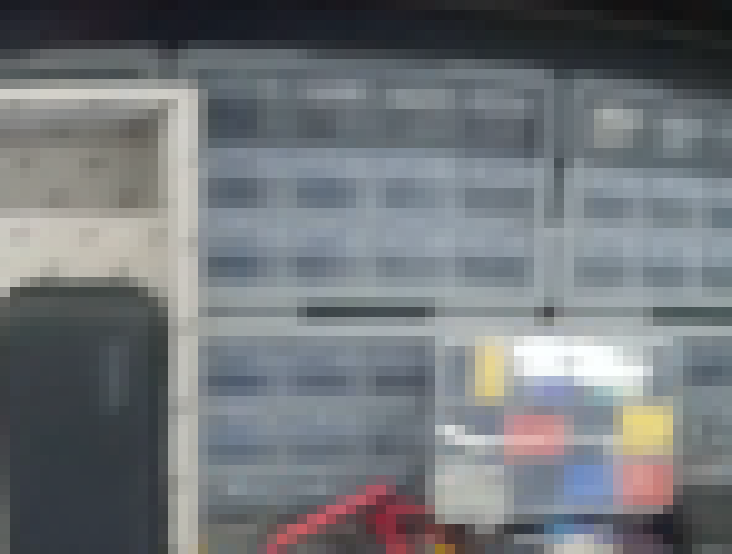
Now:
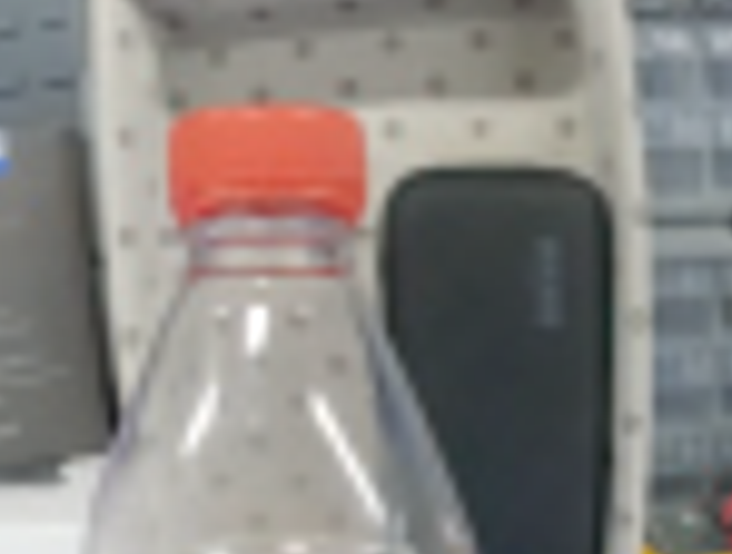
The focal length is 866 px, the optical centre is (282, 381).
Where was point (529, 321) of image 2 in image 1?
[100, 404]
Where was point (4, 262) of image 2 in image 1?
out of view
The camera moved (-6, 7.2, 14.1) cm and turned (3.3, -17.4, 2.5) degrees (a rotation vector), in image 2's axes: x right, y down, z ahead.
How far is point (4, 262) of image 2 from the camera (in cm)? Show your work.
Match in image 1: out of view, so can't triangulate
Depth by eye ≈ 45.2 cm
